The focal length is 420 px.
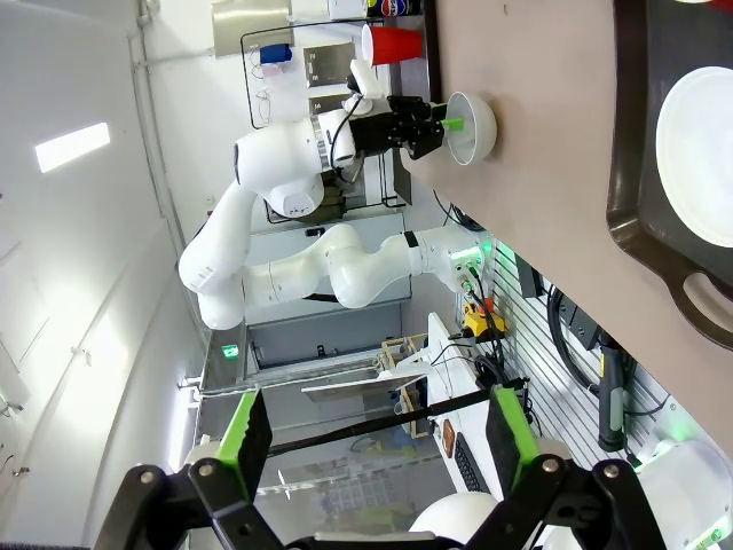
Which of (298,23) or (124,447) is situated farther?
(298,23)

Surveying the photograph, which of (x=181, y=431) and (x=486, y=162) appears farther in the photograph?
(x=181, y=431)

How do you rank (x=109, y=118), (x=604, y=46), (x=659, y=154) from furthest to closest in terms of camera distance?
(x=109, y=118)
(x=604, y=46)
(x=659, y=154)

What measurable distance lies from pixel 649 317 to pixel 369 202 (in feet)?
15.635

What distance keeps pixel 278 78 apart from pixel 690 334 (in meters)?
4.382

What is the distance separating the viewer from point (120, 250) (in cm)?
280.7

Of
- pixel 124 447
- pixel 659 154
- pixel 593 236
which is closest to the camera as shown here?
pixel 659 154

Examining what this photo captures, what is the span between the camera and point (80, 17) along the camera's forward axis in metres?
2.247

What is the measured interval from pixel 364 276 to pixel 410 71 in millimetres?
474

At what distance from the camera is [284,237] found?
4505 millimetres

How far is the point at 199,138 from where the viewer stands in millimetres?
3912

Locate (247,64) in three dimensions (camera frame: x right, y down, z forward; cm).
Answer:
(-127.6, -225.9, 374.9)

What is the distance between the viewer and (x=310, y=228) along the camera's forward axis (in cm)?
454.2

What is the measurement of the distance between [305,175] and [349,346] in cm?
460.9

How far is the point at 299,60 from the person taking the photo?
385.9 cm

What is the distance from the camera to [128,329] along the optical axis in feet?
8.850

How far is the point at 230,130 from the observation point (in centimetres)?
395.4

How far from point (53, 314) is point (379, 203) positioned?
3.841 metres

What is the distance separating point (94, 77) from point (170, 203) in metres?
1.618

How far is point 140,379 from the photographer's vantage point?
2704 millimetres

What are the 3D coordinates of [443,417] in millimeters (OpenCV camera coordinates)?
(259, 481, 1432)

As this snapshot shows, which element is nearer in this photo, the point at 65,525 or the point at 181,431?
the point at 65,525

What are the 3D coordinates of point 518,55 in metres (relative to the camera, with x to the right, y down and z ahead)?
(0.189, -0.295, 0.459)
